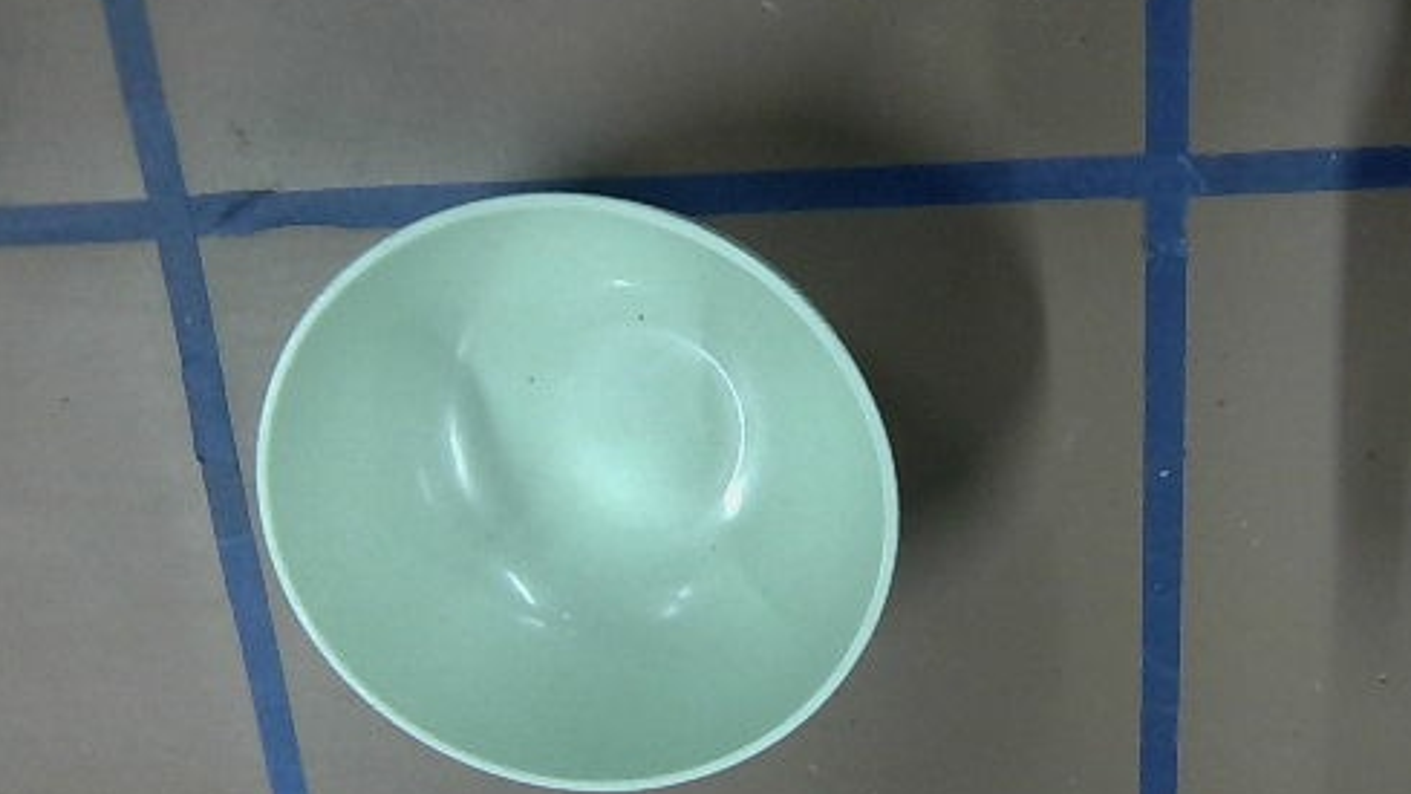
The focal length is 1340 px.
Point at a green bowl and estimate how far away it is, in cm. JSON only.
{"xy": [584, 503], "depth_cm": 33.0}
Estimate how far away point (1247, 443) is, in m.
0.33
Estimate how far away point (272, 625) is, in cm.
35.2
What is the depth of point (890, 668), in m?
0.35
